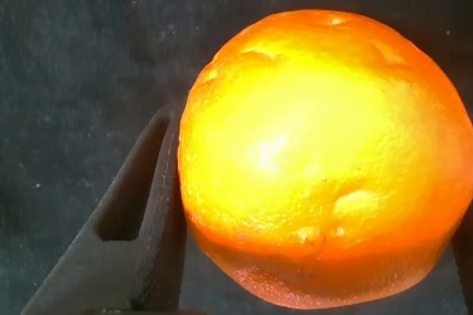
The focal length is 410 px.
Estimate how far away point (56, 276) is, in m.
0.074
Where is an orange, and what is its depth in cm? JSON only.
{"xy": [328, 145], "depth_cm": 7.6}
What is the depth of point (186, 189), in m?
0.091
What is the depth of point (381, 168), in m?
0.077
